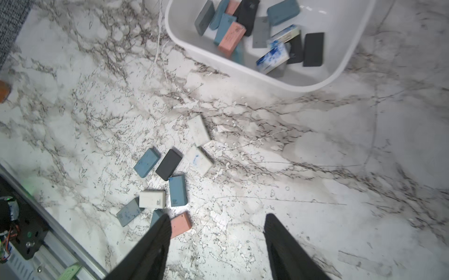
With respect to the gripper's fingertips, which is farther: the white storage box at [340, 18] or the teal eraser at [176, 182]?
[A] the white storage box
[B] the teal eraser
A
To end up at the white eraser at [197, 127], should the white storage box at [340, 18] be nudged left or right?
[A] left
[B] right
A
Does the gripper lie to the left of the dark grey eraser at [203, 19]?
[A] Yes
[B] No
B
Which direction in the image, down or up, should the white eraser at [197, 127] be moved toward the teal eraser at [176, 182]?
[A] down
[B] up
A
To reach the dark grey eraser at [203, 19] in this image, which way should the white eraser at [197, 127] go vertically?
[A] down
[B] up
B
